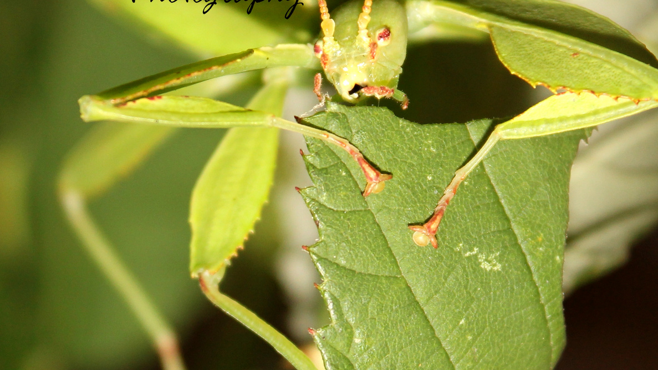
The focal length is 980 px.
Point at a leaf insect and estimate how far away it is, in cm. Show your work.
Position in the image: (353, 80)
Edges: (72, 223), (621, 28)
Apparent span = √((621 − 72)² + (223 − 28)²) = 583 px
True span ≈ 3.8 cm
Depth = focal length × true span ÷ apparent span = 980 × 3.8 ÷ 583 = 6.4 cm
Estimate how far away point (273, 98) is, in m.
0.073
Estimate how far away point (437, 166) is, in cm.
5.6
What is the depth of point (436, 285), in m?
0.054
